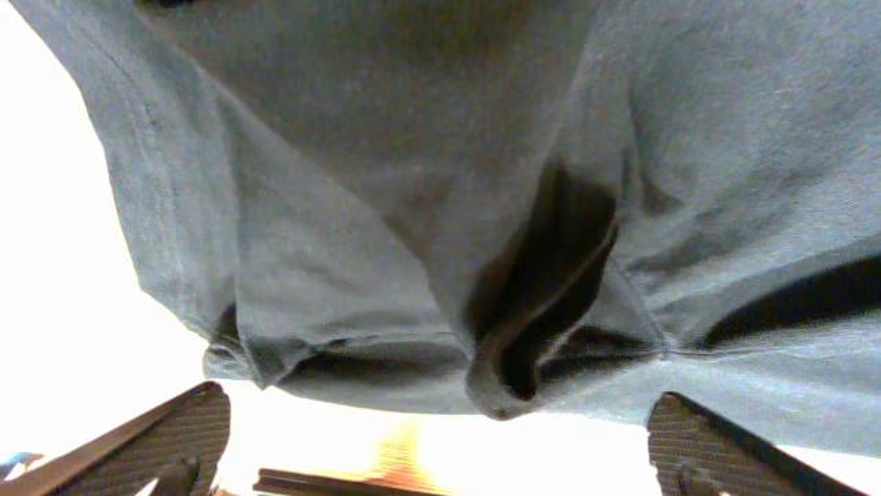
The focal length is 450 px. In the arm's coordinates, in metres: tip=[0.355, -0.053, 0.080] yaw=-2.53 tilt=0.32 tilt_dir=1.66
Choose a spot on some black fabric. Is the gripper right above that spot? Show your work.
Black fabric: at (555, 208)
Where the gripper would land: (480, 183)
Offset right in the picture ≈ 0.026 m
Offset up in the picture ≈ -0.001 m
Picture right, in the arm's axes = (cos(yaw), sin(yaw)) = (cos(-2.53), sin(-2.53)) = (-0.819, -0.574)
Picture up, in the arm's axes = (-sin(yaw), cos(yaw)) = (0.574, -0.819)
Move = offset right * picture right + offset up * picture up = 0.026 * (-0.819, -0.574) + (-0.001) * (0.574, -0.819) = (-0.022, -0.014) m
Target = tip + move = (0.355, -0.053) + (-0.022, -0.014) = (0.333, -0.067) m
Length of the move = sqrt((-0.022)^2 + (-0.014)^2) = 0.026 m
Lined up (within 0.02 m)? 0.026 >= 0.02, so no
